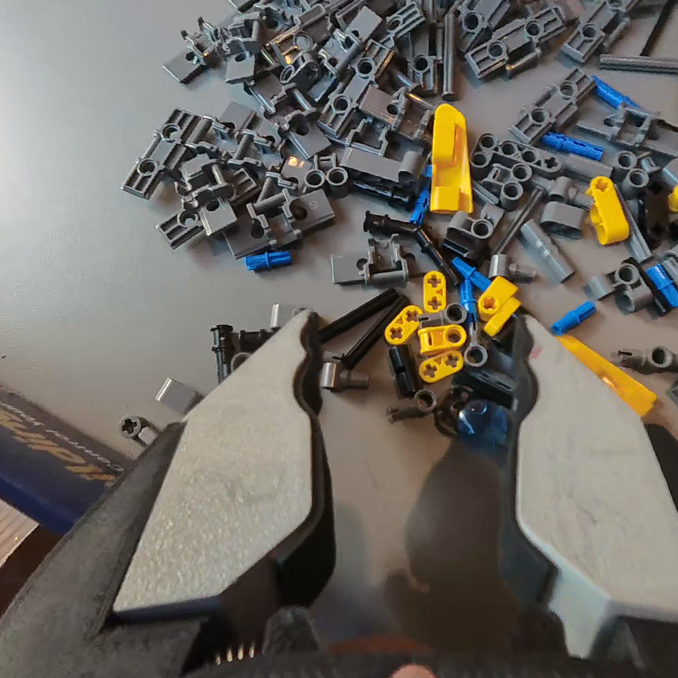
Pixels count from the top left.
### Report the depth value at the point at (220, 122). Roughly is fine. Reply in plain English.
Roughly 19 cm.

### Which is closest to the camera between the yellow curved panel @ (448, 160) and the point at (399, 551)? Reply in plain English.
The point at (399, 551) is in front.

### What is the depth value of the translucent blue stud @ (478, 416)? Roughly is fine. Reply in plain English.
14 cm or so.

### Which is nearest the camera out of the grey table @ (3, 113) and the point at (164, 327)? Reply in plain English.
Pretty sure it's the point at (164, 327).

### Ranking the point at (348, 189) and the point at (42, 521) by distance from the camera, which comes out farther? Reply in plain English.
The point at (348, 189), it's more distant.

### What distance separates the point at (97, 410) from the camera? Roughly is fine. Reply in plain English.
Looks like 18 cm.

